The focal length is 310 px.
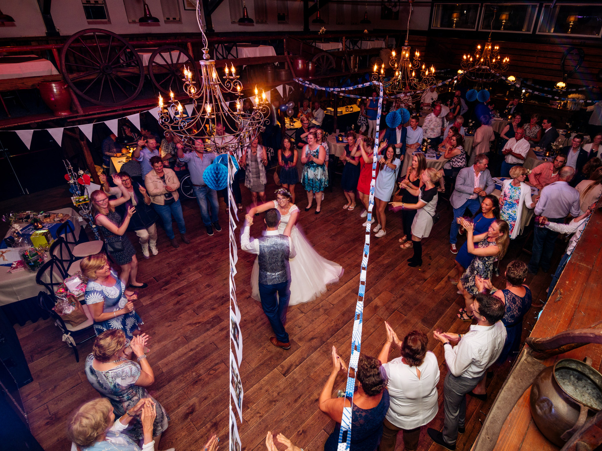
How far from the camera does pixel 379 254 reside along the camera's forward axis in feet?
15.6

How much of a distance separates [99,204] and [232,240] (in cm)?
183

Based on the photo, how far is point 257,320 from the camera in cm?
372

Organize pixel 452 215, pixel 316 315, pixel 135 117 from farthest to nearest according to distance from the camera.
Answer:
pixel 452 215
pixel 135 117
pixel 316 315

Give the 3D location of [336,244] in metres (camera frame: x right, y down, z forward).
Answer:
(0.57, 0.31, 5.00)

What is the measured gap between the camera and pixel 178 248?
16.6 ft

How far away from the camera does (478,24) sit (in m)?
11.2

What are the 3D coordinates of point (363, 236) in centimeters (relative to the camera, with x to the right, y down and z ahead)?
(104, 18, 518)

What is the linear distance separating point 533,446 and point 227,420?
235 centimetres

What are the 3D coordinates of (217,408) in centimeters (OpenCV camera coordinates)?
(-75, 166, 287)

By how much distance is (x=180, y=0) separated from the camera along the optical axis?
370 inches

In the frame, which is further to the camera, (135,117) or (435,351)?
(135,117)

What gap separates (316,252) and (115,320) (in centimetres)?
267

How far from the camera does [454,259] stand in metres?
4.59

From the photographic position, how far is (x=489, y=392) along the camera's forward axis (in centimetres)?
291

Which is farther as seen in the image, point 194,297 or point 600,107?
point 600,107

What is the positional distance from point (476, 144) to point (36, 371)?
7.53 meters

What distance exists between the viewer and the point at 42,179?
7.19m

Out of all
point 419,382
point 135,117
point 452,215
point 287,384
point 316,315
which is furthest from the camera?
point 452,215

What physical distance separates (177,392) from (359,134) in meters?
4.69

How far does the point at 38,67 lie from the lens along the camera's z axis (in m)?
6.19

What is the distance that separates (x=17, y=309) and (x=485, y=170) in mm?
5973
